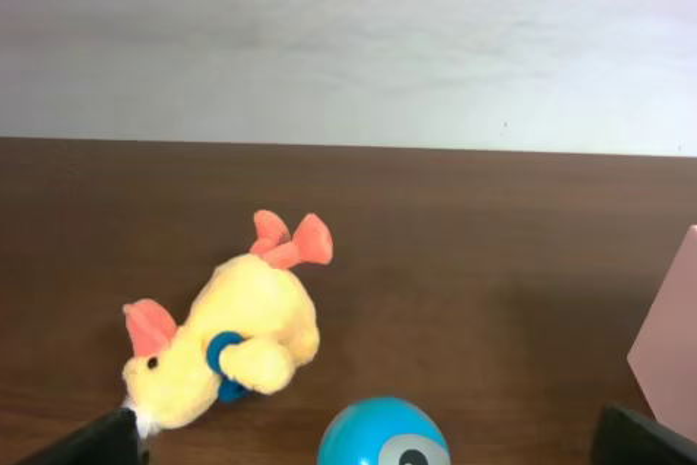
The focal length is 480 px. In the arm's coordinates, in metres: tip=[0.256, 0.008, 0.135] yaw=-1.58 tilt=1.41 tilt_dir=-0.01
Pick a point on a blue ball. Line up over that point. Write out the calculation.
Blue ball: at (383, 461)
Going straight down, the gripper lands: below the image
Gap right in the image ≈ 0.008 m
Gap up in the image ≈ 0.050 m
Image right, in the arm's axes = (cos(yaw), sin(yaw)) = (cos(-1.58), sin(-1.58)) = (-0.009, -1.000)
Image up, in the arm's axes = (-sin(yaw), cos(yaw)) = (1.000, -0.009)
Move = gap right × image right + gap up × image up = 0.008 × (-0.009, -1.000) + 0.050 × (1.000, -0.009) = (0.050, -0.008) m
Target = tip + move = (0.256, 0.008) + (0.050, -0.008) = (0.306, 0.000) m
Length of the move = √(0.050² + (-0.008)²) = 0.051 m
Already lined up (within 0.02 m)? 0.051 ≥ 0.02, so no
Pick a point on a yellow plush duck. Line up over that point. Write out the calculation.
Yellow plush duck: at (219, 344)
Going straight down, the gripper lands: below the image
Gap right in the image ≈ -0.077 m
Gap up in the image ≈ 0.119 m
Image right, in the arm's axes = (cos(yaw), sin(yaw)) = (cos(-1.58), sin(-1.58)) = (-0.009, -1.000)
Image up, in the arm's axes = (-sin(yaw), cos(yaw)) = (1.000, -0.009)
Move = gap right × image right + gap up × image up = -0.077 × (-0.009, -1.000) + 0.119 × (1.000, -0.009) = (0.120, 0.076) m
Target = tip + move = (0.256, 0.008) + (0.120, 0.076) = (0.376, 0.084) m
Length of the move = √(0.120² + 0.076²) = 0.142 m
Already lined up (within 0.02 m)? 0.142 ≥ 0.02, so no
